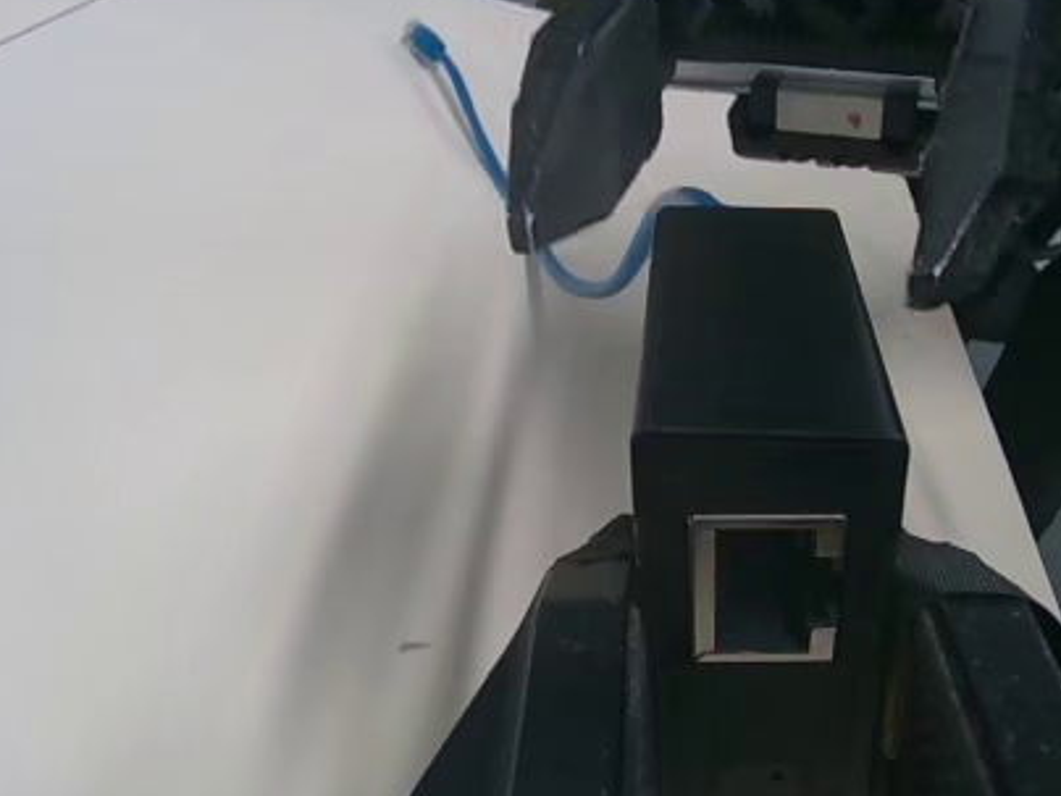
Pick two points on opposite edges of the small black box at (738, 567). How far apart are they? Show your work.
Actual size ≈ 1.9 cm
Opposite edges: (639, 567), (891, 567)
Size in the image = 891 − 639 = 252 px
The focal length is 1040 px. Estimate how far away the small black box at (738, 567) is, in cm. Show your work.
Distance = focal length × actual size ÷ size in the image = 1040 × 1.9 ÷ 252 = 7.8 cm
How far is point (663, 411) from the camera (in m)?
0.08
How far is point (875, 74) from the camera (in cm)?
17.4
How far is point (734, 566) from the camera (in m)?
0.08
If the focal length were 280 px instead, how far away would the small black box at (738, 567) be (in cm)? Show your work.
Distance = focal length × actual size ÷ size in the image = 280 × 1.9 ÷ 252 = 2.1 cm
